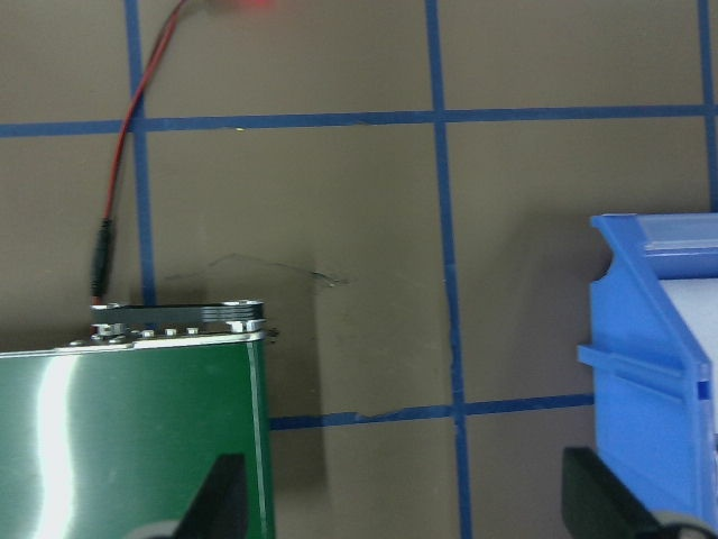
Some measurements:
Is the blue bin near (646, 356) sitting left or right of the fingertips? right
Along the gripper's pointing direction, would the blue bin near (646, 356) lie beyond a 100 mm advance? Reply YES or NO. YES.
